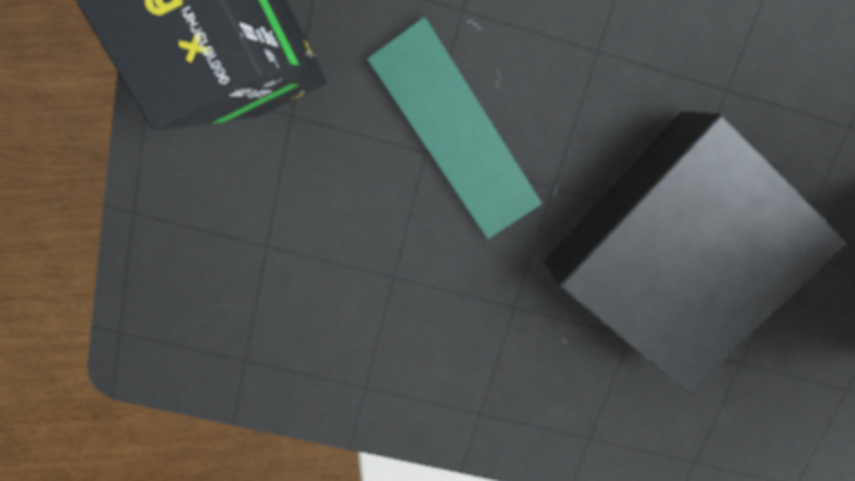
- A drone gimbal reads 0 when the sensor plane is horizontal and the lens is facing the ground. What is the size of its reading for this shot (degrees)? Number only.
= 14
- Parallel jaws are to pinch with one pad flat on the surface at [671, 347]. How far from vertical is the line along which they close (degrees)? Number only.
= 0
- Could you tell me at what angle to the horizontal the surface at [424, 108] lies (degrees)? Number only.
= 0
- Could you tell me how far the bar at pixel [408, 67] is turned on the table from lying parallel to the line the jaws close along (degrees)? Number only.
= 54
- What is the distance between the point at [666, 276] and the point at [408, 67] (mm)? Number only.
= 137
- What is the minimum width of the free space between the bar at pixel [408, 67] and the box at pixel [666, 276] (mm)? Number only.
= 20
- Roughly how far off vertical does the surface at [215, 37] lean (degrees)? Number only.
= 90
